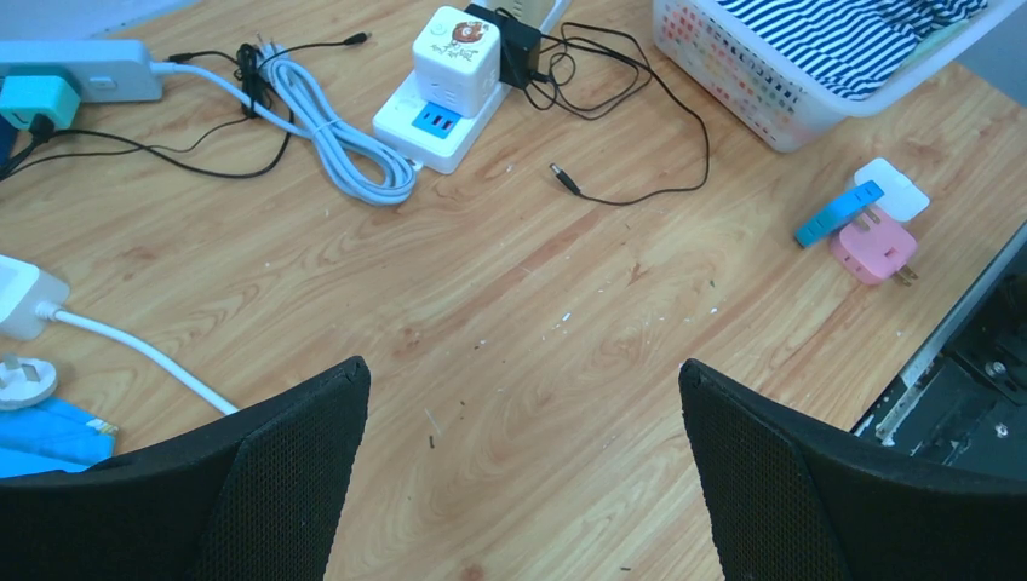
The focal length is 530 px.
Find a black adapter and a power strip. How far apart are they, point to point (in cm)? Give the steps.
Black adapter: at (518, 36), depth ≈ 44.4 cm
Power strip: at (104, 65), depth ≈ 43.0 cm
Difference in the image plane ≈ 34.6 cm
Depth difference = 44.4 − 43.0 = 1.4 cm
Straight-line distance = √(difference in the image plane² + depth difference²) = √(34.6² + 1.4²) = 34.6 cm
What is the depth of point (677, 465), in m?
0.383
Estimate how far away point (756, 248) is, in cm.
46.9
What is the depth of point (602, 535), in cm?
35.8
